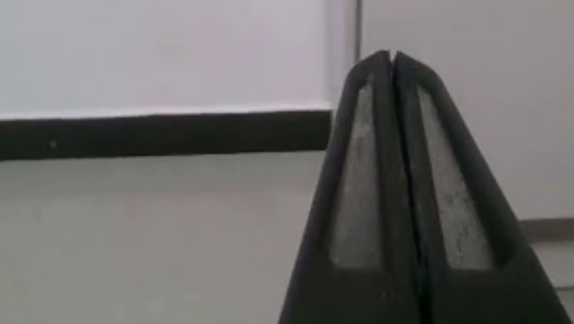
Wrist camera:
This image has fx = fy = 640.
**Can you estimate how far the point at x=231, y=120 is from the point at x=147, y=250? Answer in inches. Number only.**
6.4

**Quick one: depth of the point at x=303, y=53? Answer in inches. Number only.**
26.2

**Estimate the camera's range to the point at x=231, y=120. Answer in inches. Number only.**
28.1

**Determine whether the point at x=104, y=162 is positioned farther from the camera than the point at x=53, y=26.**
yes

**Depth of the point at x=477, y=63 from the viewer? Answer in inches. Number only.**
16.9

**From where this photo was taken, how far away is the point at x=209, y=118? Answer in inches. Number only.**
28.0

